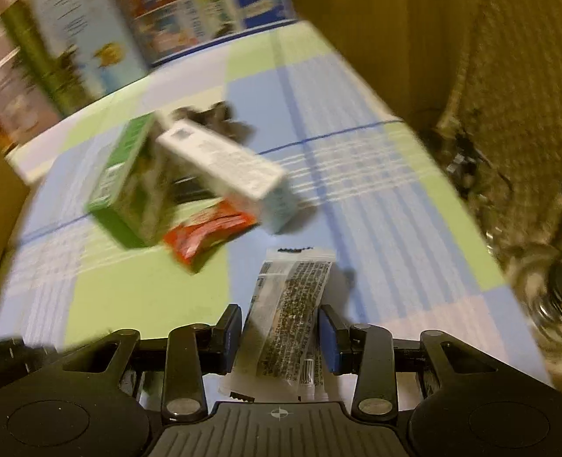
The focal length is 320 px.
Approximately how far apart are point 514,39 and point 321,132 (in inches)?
20.62

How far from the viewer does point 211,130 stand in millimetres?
275

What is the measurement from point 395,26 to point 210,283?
0.719 m

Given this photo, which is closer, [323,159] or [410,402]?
[410,402]

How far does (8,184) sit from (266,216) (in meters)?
0.399

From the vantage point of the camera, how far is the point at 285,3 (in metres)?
0.473

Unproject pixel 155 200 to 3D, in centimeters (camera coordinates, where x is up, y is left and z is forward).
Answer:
(2.4, 10.5, 26.1)

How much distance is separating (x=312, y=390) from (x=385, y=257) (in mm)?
109

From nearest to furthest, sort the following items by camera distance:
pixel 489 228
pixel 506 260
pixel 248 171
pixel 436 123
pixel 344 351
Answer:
pixel 344 351 → pixel 248 171 → pixel 506 260 → pixel 489 228 → pixel 436 123

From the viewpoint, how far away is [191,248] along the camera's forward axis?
0.737 feet

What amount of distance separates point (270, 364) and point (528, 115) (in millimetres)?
666

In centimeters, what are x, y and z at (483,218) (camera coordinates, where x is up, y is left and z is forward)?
(1.4, -27.9, 38.9)

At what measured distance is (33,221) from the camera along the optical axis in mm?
335

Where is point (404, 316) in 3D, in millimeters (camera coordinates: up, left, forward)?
(-50, -71, 174)

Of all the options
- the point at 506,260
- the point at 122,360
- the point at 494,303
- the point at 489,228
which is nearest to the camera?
the point at 122,360

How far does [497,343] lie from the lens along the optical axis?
0.146m

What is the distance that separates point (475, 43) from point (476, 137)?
224 mm

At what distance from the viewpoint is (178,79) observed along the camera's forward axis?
0.459 m

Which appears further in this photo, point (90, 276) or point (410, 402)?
point (90, 276)

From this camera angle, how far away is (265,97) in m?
0.354

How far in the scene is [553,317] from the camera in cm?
25.4

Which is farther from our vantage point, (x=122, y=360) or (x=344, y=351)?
(x=344, y=351)

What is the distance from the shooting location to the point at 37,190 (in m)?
0.379
